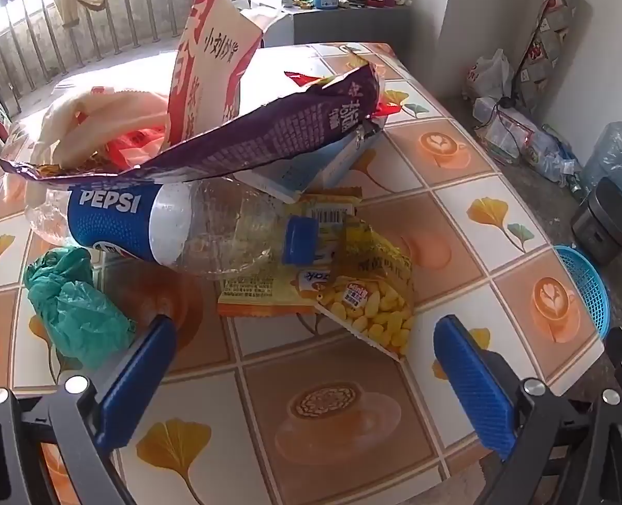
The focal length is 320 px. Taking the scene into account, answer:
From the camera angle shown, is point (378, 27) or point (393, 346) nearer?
point (393, 346)

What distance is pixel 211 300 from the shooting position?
0.689ft

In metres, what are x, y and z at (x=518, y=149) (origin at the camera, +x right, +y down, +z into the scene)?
(0.838, -0.400, 1.039)

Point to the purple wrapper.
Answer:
(250, 133)

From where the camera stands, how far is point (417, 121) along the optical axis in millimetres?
333

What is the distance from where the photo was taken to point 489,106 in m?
1.108

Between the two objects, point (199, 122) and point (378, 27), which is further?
point (378, 27)

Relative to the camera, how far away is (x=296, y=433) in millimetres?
165

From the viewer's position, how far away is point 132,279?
0.214m

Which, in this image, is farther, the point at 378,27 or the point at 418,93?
the point at 378,27

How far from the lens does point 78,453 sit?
0.138 feet

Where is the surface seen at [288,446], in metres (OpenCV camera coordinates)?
(-0.012, 0.113, 0.160)

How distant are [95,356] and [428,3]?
4.923 feet

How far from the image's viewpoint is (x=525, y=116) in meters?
1.128

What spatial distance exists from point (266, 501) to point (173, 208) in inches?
7.17

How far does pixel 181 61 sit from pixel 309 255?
0.136 m

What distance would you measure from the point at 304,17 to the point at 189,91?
94.2 cm

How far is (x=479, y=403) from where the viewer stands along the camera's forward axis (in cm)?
7.6
